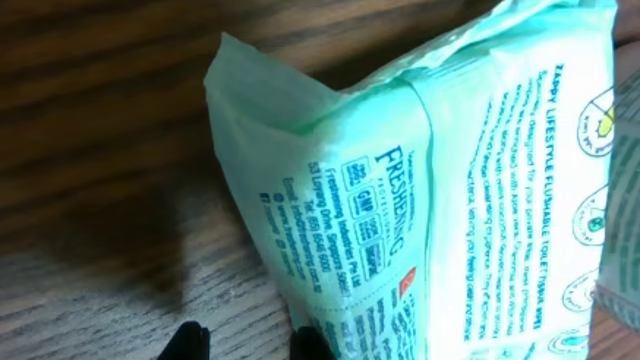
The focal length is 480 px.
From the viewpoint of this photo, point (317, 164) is 7.2 cm away.
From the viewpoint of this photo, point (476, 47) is 9.2 cm away.
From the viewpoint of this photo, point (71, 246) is 8.6 cm away.
